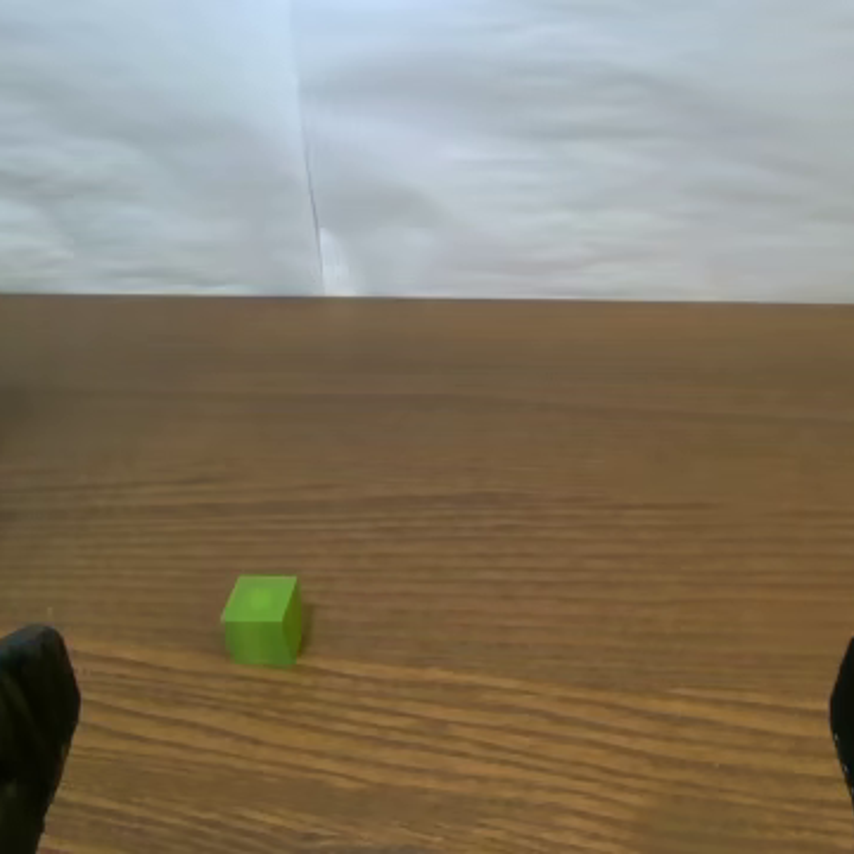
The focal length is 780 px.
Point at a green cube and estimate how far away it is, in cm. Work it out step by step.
Position in the image: (259, 617)
Opposite edges: (262, 577), (262, 665)
Apparent span = 665 − 577 = 88 px
Physical span ≈ 3.7 cm
Distance from the camera = focal length × physical span ÷ apparent span = 780 × 3.7 ÷ 88 = 32.8 cm
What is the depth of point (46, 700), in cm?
9.2
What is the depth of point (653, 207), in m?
0.590
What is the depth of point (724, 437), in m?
0.460
